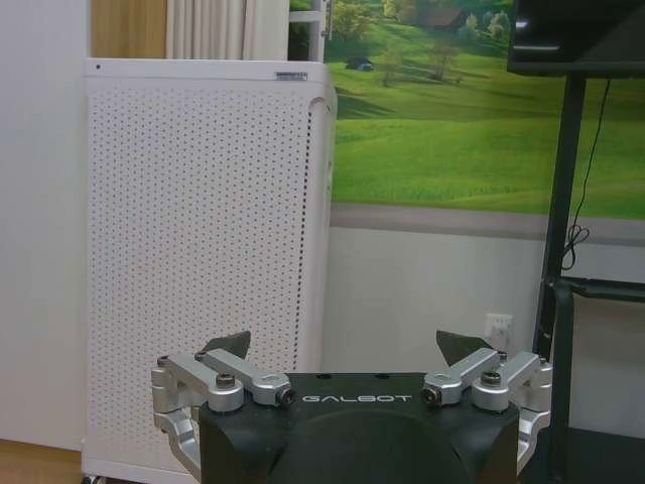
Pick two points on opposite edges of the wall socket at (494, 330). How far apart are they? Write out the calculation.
True size ≈ 8.4 cm
Opposite edges: (485, 330), (511, 332)
Apparent size = √((511 - 485)² + (332 - 330)²) = 26 px
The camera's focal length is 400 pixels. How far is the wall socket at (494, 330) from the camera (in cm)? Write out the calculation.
Depth = focal length × true size / apparent size = 400 × 8.4 / 26 = 129.2 cm
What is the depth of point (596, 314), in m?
1.290
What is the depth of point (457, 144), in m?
1.296
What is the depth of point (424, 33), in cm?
127.2
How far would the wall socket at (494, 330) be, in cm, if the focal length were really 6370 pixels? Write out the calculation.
Depth = focal length × true size / apparent size = 6370 × 8.4 / 26 = 2058.0 cm
